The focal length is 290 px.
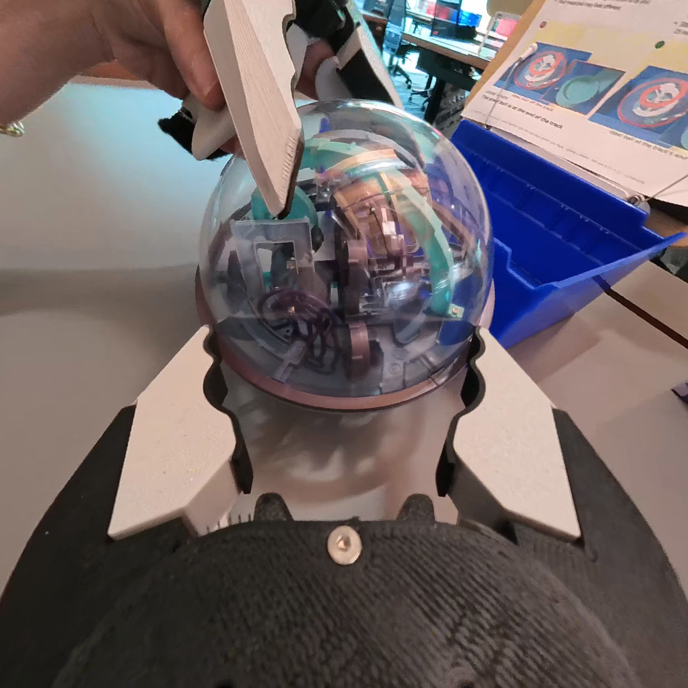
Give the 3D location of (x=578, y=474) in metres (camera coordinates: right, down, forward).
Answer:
(0.053, 0.029, 0.065)

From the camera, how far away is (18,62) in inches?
5.59

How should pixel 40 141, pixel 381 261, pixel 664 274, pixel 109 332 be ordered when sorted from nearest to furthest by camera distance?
pixel 381 261 < pixel 109 332 < pixel 40 141 < pixel 664 274

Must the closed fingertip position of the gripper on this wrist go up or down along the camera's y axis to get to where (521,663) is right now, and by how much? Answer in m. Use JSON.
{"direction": "down", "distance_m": 0.057}

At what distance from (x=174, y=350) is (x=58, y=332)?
0.08 metres

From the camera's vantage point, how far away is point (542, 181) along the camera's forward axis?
1.053 feet

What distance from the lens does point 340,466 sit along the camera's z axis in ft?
0.58

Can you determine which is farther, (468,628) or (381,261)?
(381,261)

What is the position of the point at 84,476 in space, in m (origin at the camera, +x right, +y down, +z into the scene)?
(-0.058, 0.029, 0.064)

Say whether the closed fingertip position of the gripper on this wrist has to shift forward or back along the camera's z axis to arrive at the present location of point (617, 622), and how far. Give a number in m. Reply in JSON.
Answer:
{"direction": "back", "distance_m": 0.108}

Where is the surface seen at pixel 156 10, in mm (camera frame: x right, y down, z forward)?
(-76, -134, 116)

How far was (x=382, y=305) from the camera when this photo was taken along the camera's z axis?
0.357 ft

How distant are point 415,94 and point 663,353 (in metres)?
5.27

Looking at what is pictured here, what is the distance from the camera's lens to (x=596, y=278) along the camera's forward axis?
0.20 metres

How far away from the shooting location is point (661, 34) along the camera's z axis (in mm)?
273

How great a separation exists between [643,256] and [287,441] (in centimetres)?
27.9

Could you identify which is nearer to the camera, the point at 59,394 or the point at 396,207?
the point at 396,207

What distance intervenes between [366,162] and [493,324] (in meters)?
0.15

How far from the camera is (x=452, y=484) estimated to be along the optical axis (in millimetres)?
71

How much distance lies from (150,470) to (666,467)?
33.3 cm

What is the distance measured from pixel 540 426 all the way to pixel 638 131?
38.4 centimetres

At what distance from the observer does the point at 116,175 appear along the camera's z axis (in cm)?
33.5

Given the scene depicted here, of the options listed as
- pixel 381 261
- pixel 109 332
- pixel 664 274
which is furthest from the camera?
pixel 664 274

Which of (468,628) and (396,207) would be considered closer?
(468,628)

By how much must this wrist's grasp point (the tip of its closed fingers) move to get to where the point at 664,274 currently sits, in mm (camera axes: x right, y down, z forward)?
(472, -88, 272)

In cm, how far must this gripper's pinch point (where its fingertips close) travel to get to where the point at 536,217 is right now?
31.5

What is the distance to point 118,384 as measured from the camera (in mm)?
185
